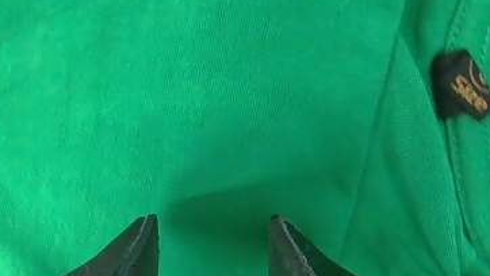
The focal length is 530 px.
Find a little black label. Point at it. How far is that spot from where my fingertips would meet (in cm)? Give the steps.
Where the fingertips would meet: at (211, 230), depth ≈ 14.9 cm
Little black label: at (463, 83), depth ≈ 13.1 cm
Ahead = object depth - fingertip depth = 13.1 - 14.9 = -1.8 cm
Right of the fingertips ≈ 6.2 cm
Down from the fingertips ≈ -3.9 cm
Total distance = √(ahead² + right² + down²) = √((-1.8)² + 6.2² + (-3.9)²) = 7.5 cm
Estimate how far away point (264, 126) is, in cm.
13.7
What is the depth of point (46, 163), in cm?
15.5
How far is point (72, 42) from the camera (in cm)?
13.8
